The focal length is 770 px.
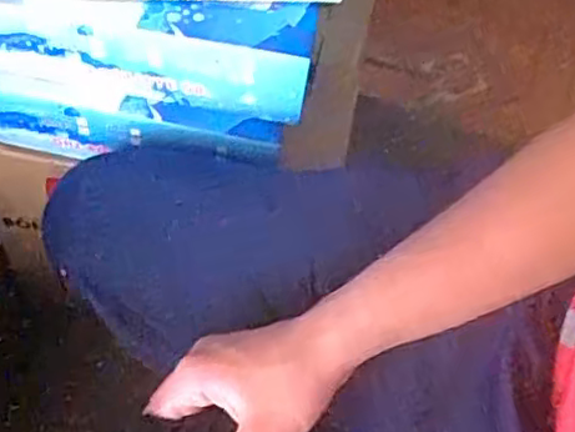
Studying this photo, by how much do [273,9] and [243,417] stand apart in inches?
12.26

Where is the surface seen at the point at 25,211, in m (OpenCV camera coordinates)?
(-0.277, -0.005, 0.800)

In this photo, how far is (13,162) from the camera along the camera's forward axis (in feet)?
2.394

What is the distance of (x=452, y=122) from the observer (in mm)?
1323

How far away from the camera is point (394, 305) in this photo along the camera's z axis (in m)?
0.477

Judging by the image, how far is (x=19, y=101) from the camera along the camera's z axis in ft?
2.103

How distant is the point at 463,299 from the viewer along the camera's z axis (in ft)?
1.590

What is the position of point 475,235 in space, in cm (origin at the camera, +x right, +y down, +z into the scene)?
(11.0, 0.9, 47.6)

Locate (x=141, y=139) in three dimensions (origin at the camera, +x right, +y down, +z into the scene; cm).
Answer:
(-12.5, -6.6, 64.8)

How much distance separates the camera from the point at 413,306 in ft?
1.572

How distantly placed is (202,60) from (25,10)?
14.6 cm

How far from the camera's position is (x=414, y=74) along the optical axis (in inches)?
52.46

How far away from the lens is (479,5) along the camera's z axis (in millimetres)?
1408

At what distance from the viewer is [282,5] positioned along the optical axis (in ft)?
1.981
